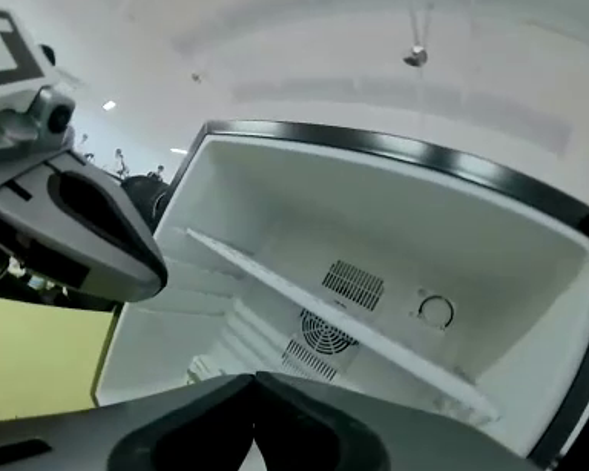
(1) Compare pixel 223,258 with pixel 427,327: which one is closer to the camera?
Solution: Pixel 427,327
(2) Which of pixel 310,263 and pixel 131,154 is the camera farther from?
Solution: Pixel 131,154
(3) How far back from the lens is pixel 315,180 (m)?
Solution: 0.236 m
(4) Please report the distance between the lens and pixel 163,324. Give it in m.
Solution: 0.288 m
